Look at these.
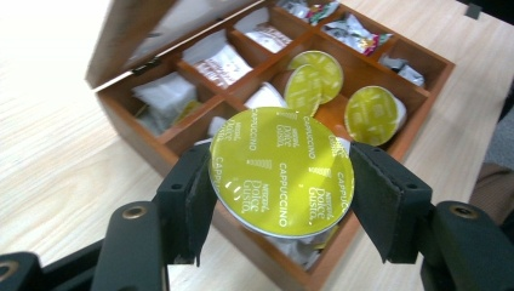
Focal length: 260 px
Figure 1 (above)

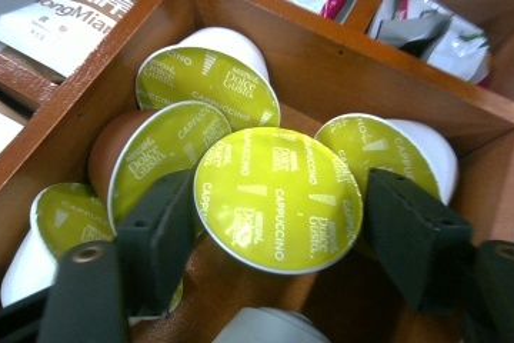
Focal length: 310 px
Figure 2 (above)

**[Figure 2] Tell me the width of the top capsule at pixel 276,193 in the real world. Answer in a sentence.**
The width across the top capsule at pixel 276,193 works out to 48 mm.

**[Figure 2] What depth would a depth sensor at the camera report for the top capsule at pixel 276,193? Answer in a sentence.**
The top capsule at pixel 276,193 lies at roughly 85 mm from the camera.

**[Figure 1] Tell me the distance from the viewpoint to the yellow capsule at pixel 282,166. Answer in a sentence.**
From the lens, the yellow capsule at pixel 282,166 is about 83 mm away.

